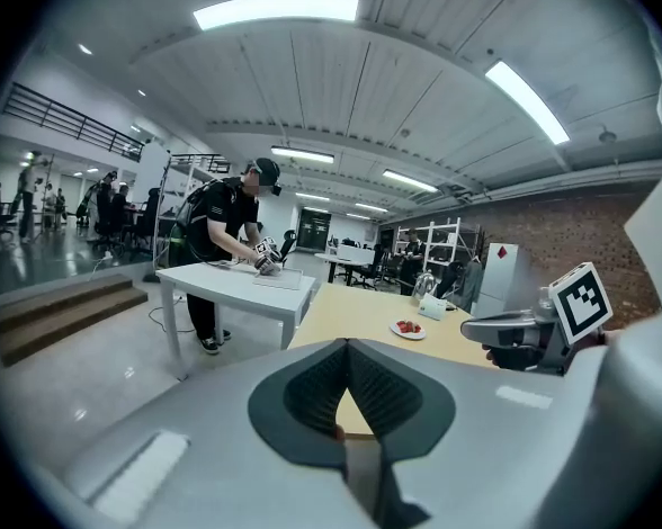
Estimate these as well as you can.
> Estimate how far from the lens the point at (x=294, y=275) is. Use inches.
45.0 in or so.
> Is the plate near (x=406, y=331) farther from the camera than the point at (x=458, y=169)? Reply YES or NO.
NO
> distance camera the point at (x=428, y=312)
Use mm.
It's about 798 mm away.
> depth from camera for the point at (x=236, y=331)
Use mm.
About 1601 mm.
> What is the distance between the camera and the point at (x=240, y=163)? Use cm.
About 379.1 cm.
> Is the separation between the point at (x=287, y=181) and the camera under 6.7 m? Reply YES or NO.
YES
